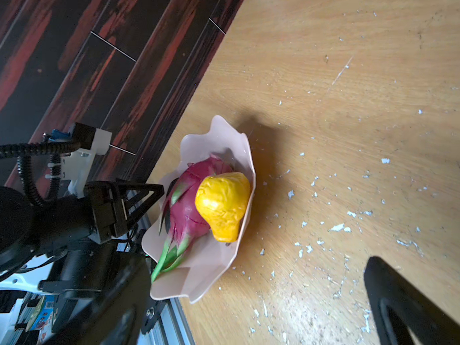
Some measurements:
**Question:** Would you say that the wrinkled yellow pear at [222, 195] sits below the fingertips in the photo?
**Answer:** no

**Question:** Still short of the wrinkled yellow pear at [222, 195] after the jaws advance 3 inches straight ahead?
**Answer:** yes

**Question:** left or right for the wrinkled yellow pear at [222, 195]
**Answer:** left

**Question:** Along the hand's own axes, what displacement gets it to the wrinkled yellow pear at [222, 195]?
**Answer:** 1.5 inches to the left / 3.0 inches down / 5.5 inches forward

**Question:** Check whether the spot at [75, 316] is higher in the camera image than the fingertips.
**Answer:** no

